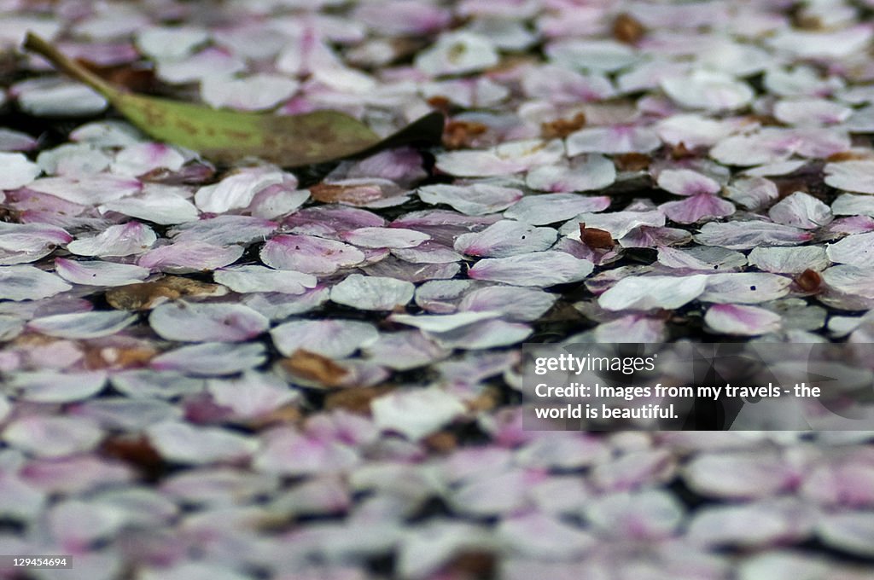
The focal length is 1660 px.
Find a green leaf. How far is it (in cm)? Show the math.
Location: (244, 127)
Endpoints: (27, 46), (436, 141)
Apparent size = √((436 − 27)² + (141 − 46)²) = 420 px
True size ≈ 6.3 cm
Depth = focal length × true size ÷ apparent size = 1660 × 6.3 ÷ 420 = 24.9 cm
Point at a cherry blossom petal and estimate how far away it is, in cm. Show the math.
Location: (533, 269)
Endpoints: (468, 270), (593, 267)
Apparent size = √((593 − 468)² + (270 − 267)²) = 125 px
True size ≈ 1.6 cm
Depth = focal length × true size ÷ apparent size = 1660 × 1.6 ÷ 125 = 21.2 cm
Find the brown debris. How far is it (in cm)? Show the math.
Location: (158, 292)
Endpoints: (107, 298), (223, 287)
Apparent size = √((223 − 107)² + (298 − 287)²) = 117 px
True size ≈ 1.4 cm
Depth = focal length × true size ÷ apparent size = 1660 × 1.4 ÷ 117 = 19.9 cm
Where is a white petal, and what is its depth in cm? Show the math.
Location: (653, 292)
Endpoints: (597, 298), (705, 285)
Apparent size = √((705 − 597)² + (298 − 285)²) = 109 px
True size ≈ 1.3 cm
Depth = focal length × true size ÷ apparent size = 1660 × 1.3 ÷ 109 = 19.8 cm
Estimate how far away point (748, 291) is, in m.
0.202
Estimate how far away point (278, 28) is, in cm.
29.8
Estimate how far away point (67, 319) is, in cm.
19.7
